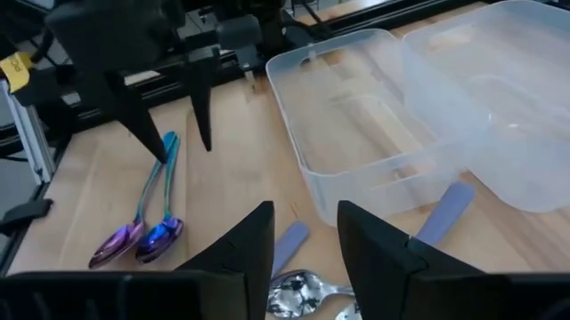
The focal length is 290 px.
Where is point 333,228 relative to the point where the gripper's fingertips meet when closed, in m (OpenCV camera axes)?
(0.035, 0.042, 0.148)

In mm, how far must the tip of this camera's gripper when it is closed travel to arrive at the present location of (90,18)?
149

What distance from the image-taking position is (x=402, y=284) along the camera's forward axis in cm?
6.3

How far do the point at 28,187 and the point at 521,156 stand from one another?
0.589 metres

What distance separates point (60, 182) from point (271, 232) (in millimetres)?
428

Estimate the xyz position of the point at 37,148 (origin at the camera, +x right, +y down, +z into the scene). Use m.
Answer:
(-0.343, -0.019, 0.401)

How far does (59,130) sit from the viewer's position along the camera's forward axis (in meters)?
0.460

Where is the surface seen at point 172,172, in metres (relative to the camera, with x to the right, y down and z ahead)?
(-0.136, 0.014, 0.355)

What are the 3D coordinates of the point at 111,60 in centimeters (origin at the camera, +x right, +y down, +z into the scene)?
(-9.7, -5.7, 16.2)

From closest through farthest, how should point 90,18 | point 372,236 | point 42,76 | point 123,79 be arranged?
point 372,236 → point 90,18 → point 42,76 → point 123,79

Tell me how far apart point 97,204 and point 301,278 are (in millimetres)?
268

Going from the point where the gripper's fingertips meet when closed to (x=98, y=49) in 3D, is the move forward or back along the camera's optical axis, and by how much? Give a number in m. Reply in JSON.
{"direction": "forward", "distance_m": 0.048}

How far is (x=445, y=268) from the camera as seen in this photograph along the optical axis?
0.059 metres

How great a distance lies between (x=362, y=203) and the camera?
26.3 cm

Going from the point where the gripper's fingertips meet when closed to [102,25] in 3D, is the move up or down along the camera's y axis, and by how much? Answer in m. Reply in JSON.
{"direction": "up", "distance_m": 0.091}

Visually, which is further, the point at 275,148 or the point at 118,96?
the point at 275,148

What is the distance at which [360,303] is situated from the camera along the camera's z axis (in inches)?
3.37

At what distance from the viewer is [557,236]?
0.701 ft

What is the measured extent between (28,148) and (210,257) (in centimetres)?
47.8

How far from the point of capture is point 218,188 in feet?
1.052

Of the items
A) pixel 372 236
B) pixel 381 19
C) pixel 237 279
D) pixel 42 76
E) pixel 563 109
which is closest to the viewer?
pixel 237 279

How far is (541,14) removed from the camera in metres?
0.387

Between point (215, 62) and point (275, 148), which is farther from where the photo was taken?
point (275, 148)

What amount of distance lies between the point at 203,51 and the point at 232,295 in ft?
0.715

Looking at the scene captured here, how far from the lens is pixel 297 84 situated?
437 mm

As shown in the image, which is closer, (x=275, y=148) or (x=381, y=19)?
(x=275, y=148)

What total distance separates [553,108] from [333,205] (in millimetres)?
259
